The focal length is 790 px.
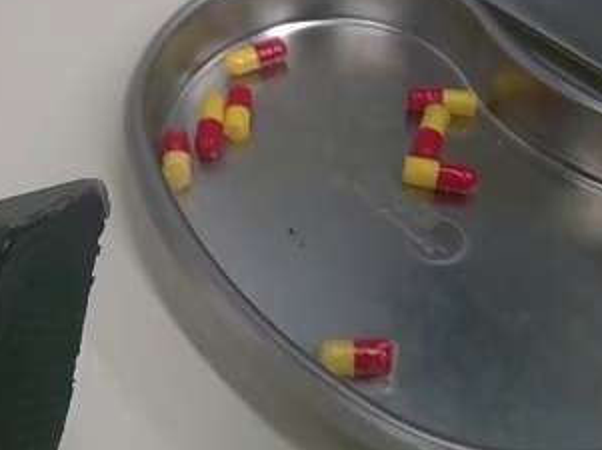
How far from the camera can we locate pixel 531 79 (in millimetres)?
211

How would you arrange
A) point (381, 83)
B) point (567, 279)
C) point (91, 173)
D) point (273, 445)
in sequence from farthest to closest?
1. point (381, 83)
2. point (91, 173)
3. point (567, 279)
4. point (273, 445)

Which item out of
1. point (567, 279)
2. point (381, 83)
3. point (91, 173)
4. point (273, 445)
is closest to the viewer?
point (273, 445)

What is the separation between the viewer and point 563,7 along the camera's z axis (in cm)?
25.9

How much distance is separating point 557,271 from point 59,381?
5.52 inches

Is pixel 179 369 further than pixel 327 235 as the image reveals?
No

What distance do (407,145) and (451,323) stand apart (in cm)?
5.9

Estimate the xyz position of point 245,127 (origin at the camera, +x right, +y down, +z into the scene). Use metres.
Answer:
(-0.016, -0.028, 0.224)

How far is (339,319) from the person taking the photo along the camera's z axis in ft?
0.619

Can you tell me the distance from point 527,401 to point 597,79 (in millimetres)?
93

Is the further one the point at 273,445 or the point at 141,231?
the point at 141,231

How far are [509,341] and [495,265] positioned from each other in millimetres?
22

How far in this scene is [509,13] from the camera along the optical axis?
22.6cm

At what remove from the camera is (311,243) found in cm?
20.3

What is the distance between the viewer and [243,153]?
0.730 feet

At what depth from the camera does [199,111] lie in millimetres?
226

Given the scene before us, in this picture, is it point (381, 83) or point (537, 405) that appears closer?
point (537, 405)

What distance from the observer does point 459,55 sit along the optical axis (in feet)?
0.774

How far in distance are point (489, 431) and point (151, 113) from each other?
4.57 inches

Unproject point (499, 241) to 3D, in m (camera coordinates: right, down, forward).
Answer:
(0.051, 0.004, 0.201)

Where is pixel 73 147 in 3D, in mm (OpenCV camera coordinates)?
(-64, -22, 220)

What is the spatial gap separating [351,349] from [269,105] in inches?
3.46

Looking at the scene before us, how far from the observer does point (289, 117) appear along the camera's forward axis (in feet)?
0.761
